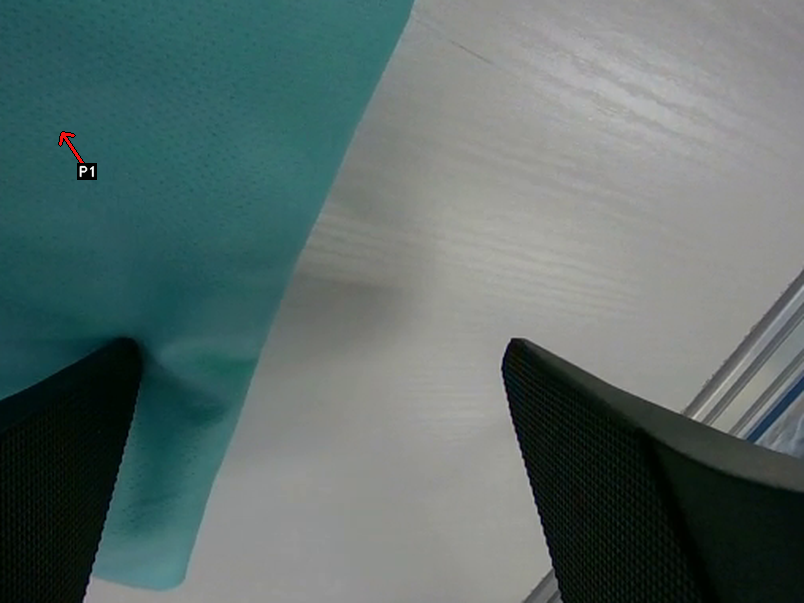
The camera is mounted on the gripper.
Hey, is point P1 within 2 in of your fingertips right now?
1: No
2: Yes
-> 1
